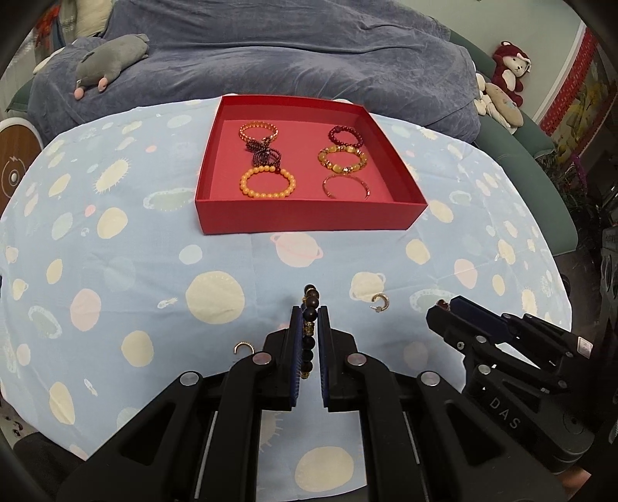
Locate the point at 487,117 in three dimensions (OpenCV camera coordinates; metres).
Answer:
(1.161, -0.871, 1.037)

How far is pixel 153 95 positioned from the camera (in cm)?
57.9

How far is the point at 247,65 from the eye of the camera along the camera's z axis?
639 mm

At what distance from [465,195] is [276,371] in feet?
1.452

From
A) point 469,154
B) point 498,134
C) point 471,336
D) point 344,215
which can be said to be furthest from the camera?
point 498,134

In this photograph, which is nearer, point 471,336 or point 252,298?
point 471,336

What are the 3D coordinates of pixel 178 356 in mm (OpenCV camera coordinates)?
(-108, 87, 162)

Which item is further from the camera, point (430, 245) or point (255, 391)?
point (430, 245)

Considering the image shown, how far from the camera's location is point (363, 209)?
0.230 metres

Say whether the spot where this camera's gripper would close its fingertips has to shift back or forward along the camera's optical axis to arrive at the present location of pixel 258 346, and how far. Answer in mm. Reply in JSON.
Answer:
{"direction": "forward", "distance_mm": 51}

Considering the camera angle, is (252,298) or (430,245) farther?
(430,245)

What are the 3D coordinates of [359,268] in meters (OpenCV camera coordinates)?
(0.051, 0.017, 0.239)

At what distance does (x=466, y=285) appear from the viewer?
10.09 inches

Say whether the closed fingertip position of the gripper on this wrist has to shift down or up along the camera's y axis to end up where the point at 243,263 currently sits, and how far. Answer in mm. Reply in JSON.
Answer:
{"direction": "up", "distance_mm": 23}

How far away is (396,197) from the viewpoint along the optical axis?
11.66 inches

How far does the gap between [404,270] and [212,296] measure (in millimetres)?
199

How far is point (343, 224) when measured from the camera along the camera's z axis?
24.8cm

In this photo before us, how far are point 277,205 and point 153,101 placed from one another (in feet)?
2.726

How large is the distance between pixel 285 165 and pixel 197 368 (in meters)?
0.256

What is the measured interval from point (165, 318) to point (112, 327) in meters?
0.060

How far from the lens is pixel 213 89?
0.640m

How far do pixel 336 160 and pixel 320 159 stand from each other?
2.6cm

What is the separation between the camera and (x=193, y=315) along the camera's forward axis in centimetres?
18.3

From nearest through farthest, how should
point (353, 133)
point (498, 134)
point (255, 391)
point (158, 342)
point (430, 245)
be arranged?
point (255, 391)
point (158, 342)
point (430, 245)
point (353, 133)
point (498, 134)

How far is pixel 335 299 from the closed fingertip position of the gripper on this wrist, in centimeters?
9.0

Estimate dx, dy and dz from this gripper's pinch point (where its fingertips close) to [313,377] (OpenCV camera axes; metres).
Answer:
(0.003, 0.070, 0.046)

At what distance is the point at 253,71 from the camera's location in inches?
25.36
